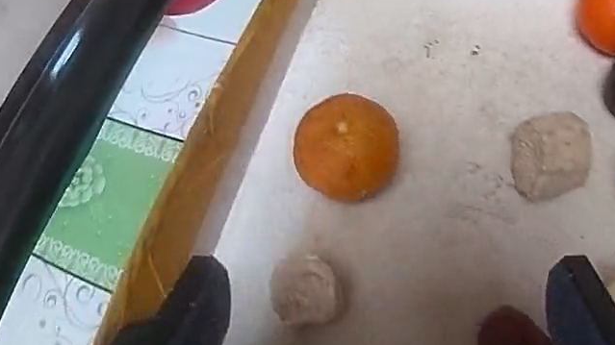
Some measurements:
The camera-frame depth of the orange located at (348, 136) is 0.169 m.
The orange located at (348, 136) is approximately 0.032 m in width.
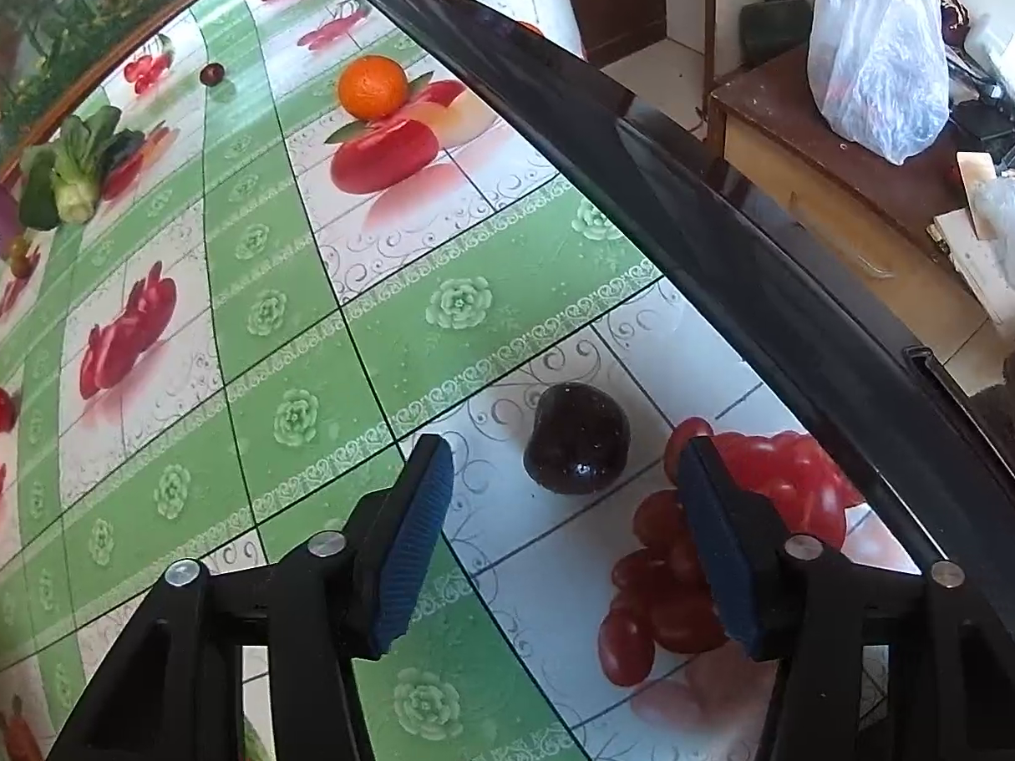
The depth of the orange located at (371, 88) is 0.216 m.
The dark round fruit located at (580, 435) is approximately 0.024 m in width.
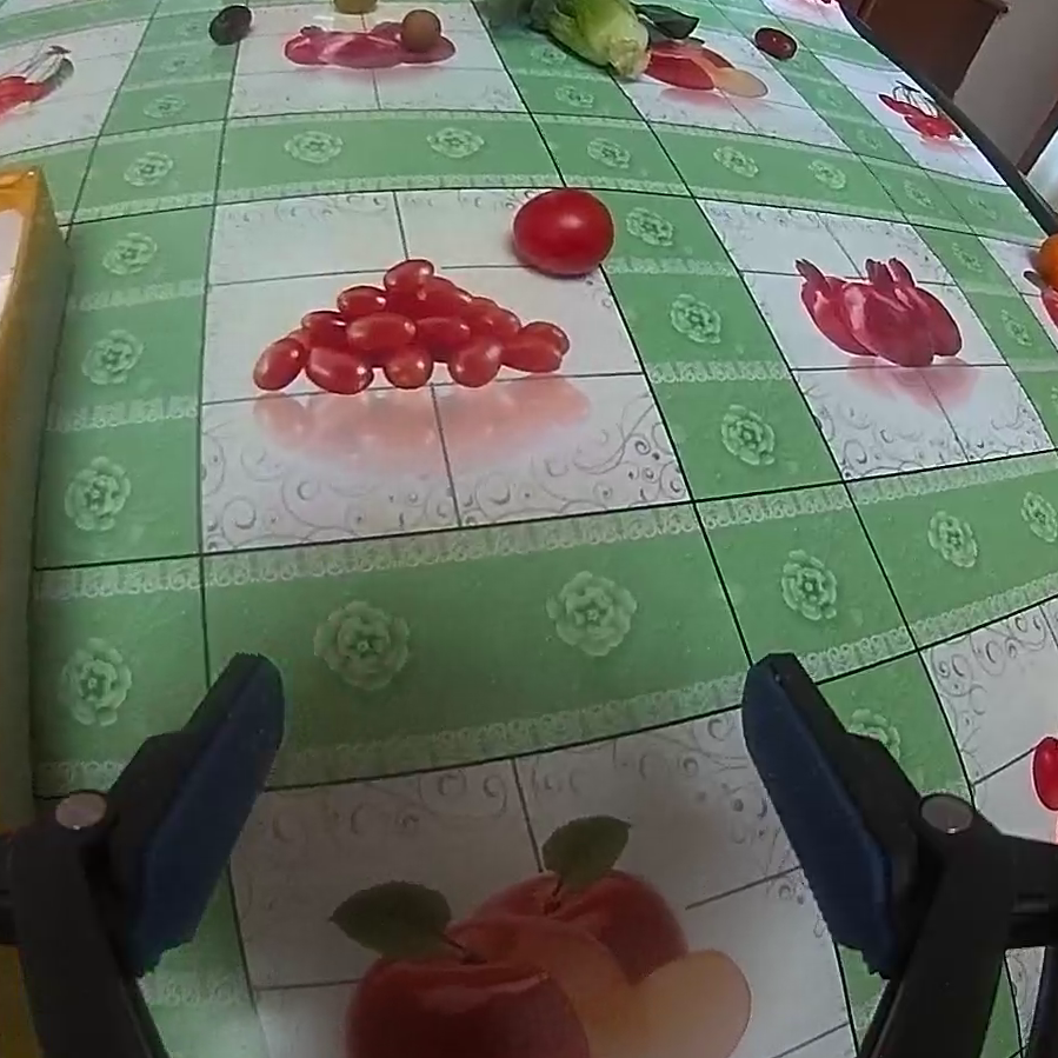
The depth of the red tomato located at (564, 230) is 0.223 m.
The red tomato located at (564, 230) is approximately 0.033 m in width.
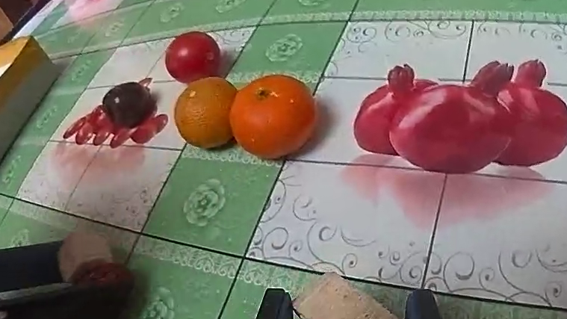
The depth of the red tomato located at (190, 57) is 0.222 m.
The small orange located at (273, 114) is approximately 0.035 m in width.
